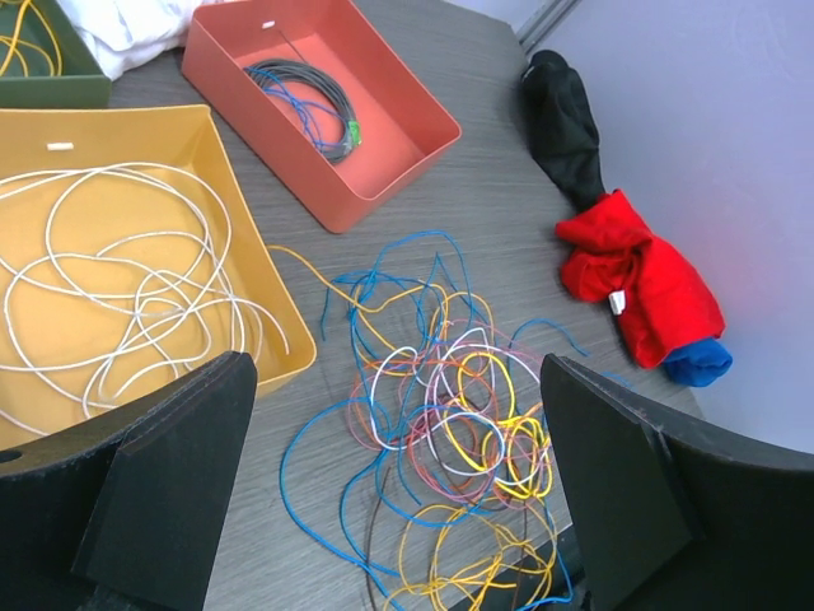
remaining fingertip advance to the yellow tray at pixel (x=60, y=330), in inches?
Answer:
About 3.9 inches.
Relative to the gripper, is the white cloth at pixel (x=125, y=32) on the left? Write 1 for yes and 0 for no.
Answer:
1
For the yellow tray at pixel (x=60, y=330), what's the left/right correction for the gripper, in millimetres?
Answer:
Left by 205 millimetres.
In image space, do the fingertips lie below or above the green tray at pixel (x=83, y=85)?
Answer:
Below.
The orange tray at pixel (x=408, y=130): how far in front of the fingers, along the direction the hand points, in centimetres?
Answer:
About 41.7 centimetres.
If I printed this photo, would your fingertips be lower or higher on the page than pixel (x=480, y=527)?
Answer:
Higher.
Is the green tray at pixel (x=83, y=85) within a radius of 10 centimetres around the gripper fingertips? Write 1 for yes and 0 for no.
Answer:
0
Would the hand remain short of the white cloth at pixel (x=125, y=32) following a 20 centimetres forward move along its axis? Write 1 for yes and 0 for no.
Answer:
1
